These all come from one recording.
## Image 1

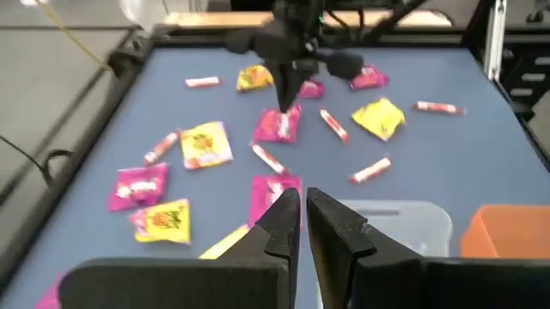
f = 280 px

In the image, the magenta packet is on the left.
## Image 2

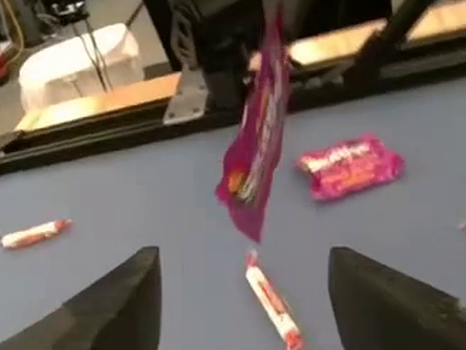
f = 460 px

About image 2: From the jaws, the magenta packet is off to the right as seen in the photo.
